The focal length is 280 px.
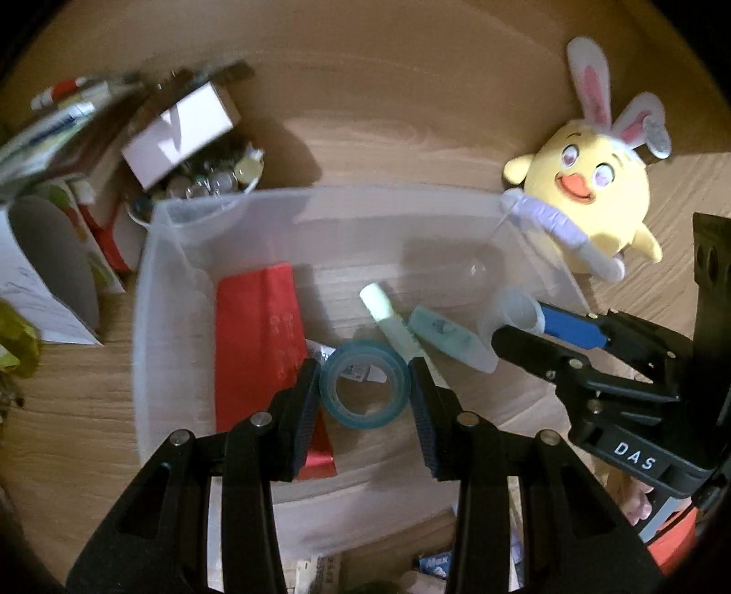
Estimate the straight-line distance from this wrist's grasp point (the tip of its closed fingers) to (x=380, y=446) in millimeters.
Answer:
59

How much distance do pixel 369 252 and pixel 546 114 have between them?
0.280 meters

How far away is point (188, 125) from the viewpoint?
4.58 inches

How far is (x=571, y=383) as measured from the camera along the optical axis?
9.0cm

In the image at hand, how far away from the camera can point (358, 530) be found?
120 millimetres

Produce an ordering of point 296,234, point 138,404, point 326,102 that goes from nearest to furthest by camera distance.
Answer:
1. point 138,404
2. point 296,234
3. point 326,102

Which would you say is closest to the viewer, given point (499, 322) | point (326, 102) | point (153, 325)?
point (153, 325)

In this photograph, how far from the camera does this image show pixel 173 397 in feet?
0.298

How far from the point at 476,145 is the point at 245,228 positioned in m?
0.261

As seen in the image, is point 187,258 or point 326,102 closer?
point 187,258

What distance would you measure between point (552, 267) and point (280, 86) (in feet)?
0.829

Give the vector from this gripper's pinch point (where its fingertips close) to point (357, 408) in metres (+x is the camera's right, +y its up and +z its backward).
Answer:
(-0.004, -0.032, -0.028)

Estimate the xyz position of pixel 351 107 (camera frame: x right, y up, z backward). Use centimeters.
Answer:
(-1.2, 16.3, -20.3)

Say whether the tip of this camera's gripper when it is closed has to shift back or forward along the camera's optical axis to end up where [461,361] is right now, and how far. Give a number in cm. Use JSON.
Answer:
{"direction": "forward", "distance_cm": 5.1}

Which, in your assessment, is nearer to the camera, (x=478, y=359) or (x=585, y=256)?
(x=478, y=359)

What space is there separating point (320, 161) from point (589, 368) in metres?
0.263

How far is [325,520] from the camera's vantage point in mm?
120

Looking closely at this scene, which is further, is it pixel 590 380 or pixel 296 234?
pixel 296 234

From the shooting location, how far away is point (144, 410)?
0.067m

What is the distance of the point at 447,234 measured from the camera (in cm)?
21.1

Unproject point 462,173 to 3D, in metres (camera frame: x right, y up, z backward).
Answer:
(0.117, 0.146, -0.299)

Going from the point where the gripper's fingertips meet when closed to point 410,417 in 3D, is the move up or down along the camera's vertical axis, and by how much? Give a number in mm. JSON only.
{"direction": "down", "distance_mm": 42}

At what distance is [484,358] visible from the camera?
7.07 inches

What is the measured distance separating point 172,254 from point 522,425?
0.260 meters

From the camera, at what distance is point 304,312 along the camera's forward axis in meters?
0.185

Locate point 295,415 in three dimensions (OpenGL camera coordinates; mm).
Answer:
(-21, -37, -78)

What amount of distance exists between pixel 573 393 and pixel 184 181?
23.5 centimetres
